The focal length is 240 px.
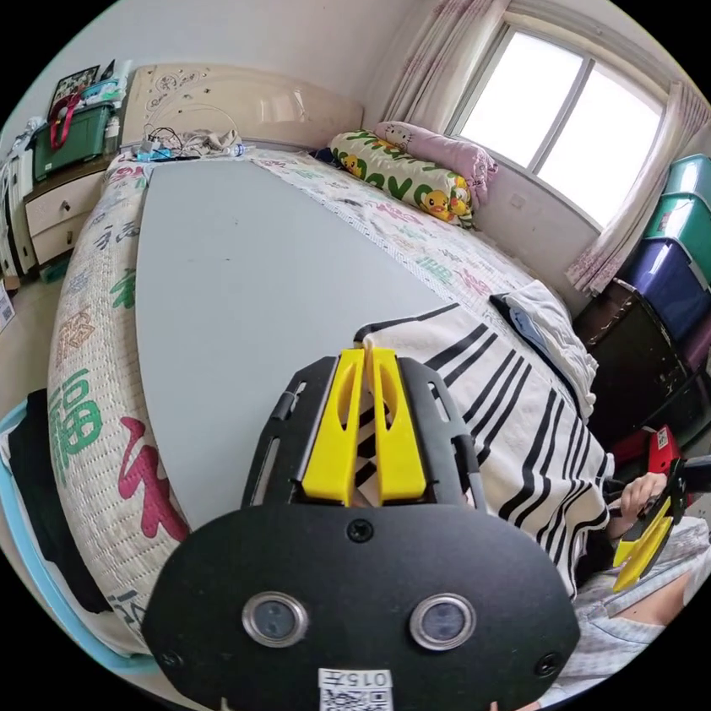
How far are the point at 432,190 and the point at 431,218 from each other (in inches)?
10.71

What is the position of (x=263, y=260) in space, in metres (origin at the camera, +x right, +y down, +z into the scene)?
(-0.220, -0.220, 0.510)

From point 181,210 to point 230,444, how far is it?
76.7cm

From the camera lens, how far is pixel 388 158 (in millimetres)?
1676

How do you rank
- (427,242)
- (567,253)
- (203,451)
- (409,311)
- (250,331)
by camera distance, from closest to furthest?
1. (203,451)
2. (250,331)
3. (409,311)
4. (427,242)
5. (567,253)

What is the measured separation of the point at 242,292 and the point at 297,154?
262.9 cm

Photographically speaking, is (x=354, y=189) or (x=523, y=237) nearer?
(x=354, y=189)

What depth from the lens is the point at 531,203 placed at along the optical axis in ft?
5.692

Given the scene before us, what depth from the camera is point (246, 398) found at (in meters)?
0.297

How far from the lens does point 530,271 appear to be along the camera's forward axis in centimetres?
192.7

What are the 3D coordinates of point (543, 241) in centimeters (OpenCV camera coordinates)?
(196.7, -117.4, 183.3)

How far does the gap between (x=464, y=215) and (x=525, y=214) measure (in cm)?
76.9

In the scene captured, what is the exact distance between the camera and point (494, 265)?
1.338m

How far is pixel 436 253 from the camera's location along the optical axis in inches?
38.66

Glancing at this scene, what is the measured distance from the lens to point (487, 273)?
3.705 ft

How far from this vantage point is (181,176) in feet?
2.568

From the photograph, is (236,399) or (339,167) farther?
(339,167)

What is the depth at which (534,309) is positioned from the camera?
798mm

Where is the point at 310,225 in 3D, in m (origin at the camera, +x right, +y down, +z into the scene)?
(-0.158, -0.441, 0.729)

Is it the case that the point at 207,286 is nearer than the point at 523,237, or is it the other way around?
the point at 207,286

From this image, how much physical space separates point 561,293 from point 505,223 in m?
0.974

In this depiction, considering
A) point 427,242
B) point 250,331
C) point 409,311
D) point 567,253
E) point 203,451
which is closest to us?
point 203,451

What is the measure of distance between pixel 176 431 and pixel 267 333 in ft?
0.680
